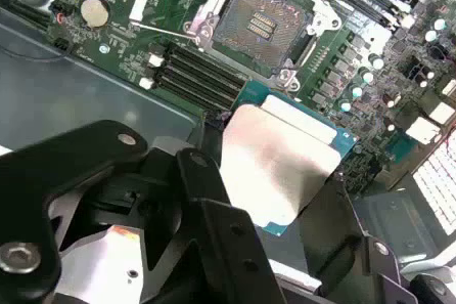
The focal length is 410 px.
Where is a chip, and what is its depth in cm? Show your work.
Pixel: (262, 25)
Edge pixels: (226, 6), (297, 41)
Apparent size = √((297 − 226)² + (41 − 6)²) = 79 px
Physical size ≈ 5.3 cm
Depth = focal length × physical size / apparent size = 410 × 5.3 / 79 = 27.5 cm
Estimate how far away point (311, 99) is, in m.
0.299
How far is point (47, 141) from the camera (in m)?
0.090
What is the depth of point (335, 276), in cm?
12.5
